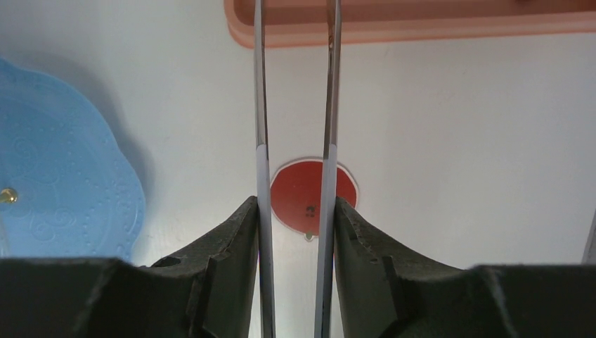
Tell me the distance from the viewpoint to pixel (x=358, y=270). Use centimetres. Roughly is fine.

8 centimeters

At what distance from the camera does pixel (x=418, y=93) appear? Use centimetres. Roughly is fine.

28 centimeters

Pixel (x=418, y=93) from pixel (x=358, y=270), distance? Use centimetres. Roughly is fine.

24 centimeters

